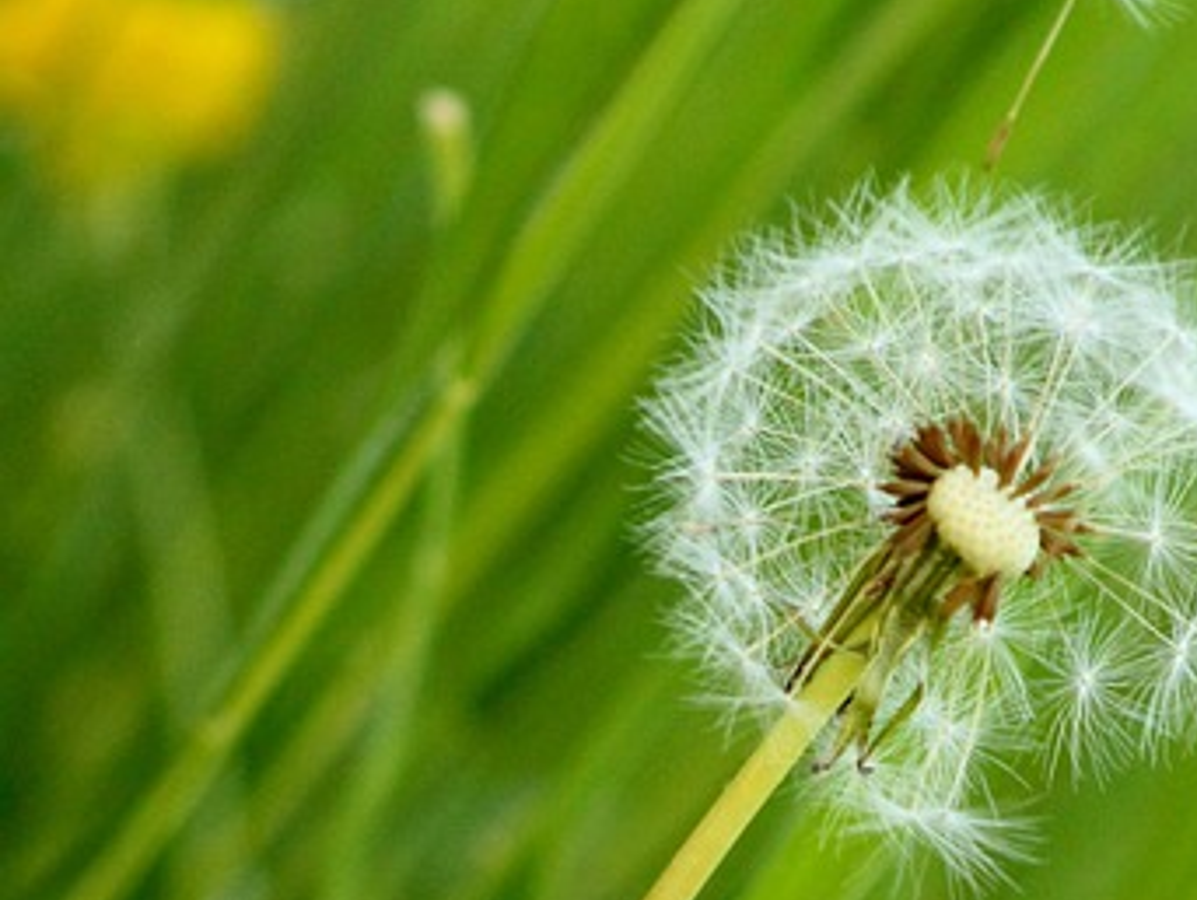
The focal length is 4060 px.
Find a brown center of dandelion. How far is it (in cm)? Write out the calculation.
Pixel: (978, 513)
Edges: (901, 446), (1044, 565)
Size in pixels = √((1044 − 901)² + (565 − 446)²) = 186 px
True size ≈ 1.3 cm
Distance from the camera = focal length × true size ÷ size in pixels = 4060 × 1.3 ÷ 186 = 28.4 cm
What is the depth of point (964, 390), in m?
0.316
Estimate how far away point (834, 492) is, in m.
0.319
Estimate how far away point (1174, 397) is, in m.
0.321
